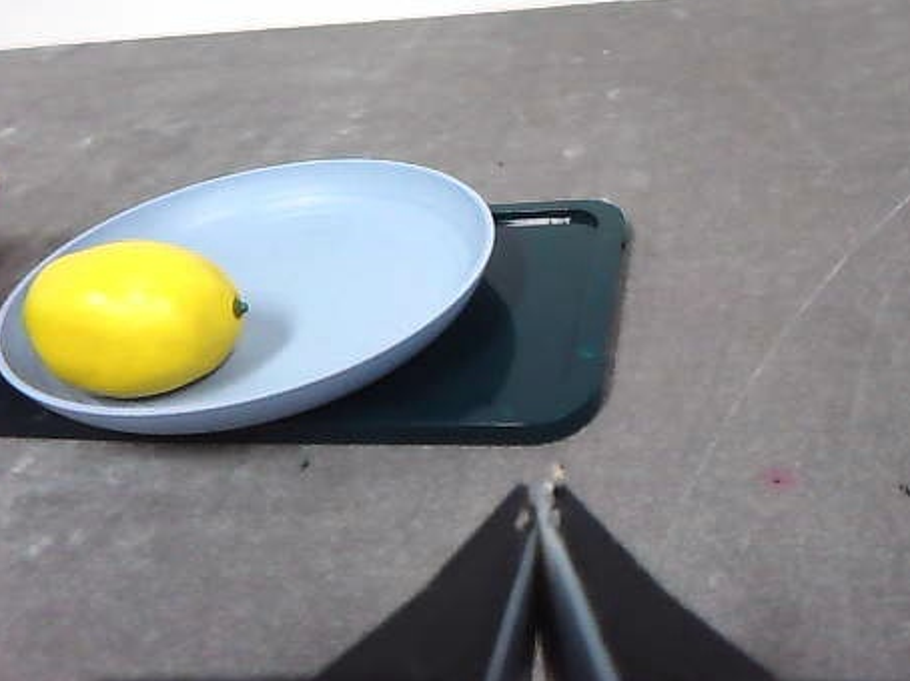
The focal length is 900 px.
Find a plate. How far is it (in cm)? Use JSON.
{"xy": [365, 245], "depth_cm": 41.4}
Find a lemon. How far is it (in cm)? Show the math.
Position in the image: (133, 319)
Edges: (119, 241), (150, 396)
Span in the image = √((150 - 119)² + (396 - 241)²) = 158 px
True span ≈ 5.7 cm
Distance from the camera = focal length × true span / span in the image = 900 × 5.7 / 158 = 32.5 cm
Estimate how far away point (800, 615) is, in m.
0.244
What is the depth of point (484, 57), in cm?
64.9
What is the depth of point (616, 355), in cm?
34.6
